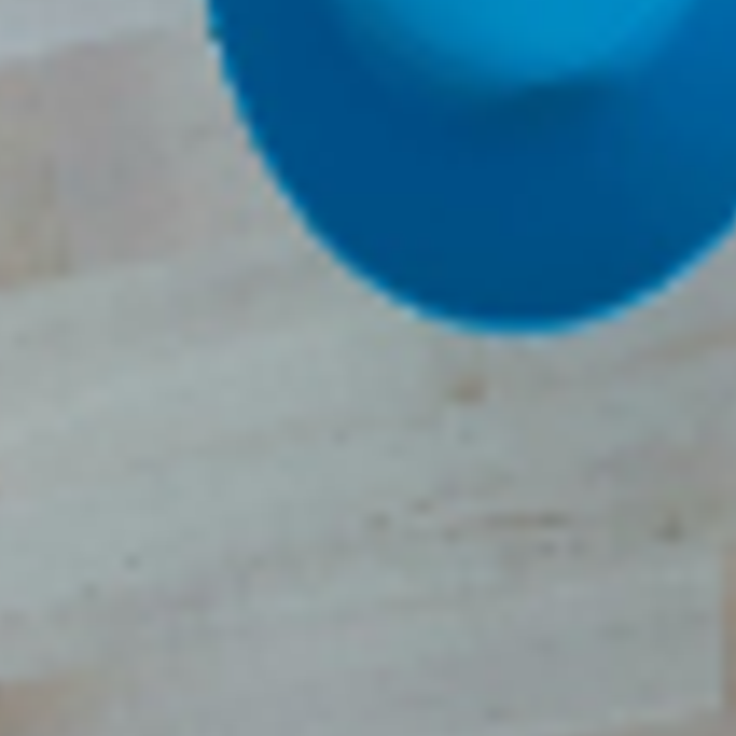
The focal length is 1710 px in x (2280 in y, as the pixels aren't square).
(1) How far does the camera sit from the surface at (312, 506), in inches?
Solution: 13.8
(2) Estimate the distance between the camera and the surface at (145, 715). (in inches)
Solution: 14.4
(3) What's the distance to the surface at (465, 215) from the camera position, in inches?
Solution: 12.1
